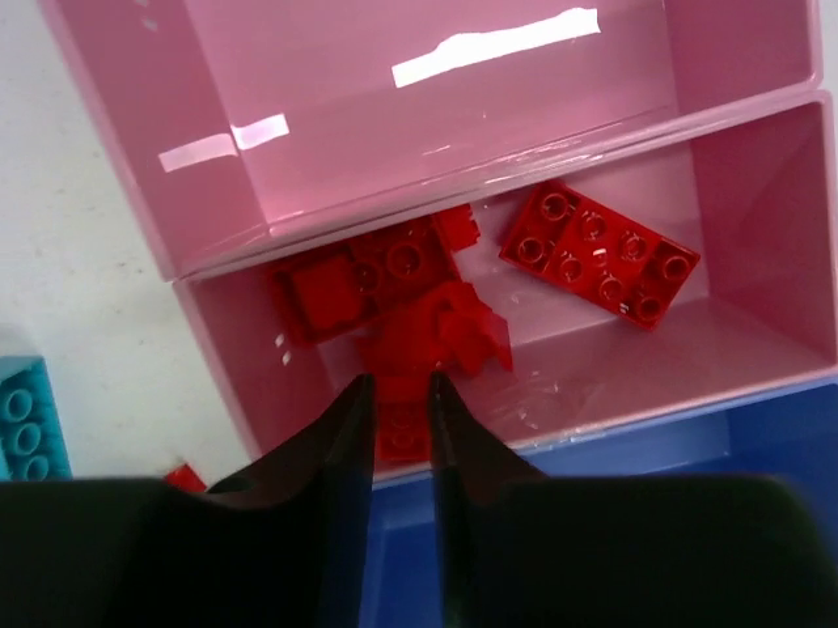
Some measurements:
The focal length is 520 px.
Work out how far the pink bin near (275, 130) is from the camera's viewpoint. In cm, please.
19.0 centimetres.
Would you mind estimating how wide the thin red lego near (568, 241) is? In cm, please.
3.0 centimetres.
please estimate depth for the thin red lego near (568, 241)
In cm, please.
17.8 centimetres.
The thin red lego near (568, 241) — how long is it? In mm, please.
62 millimetres.
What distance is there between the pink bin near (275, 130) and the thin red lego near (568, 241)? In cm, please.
11.4 centimetres.
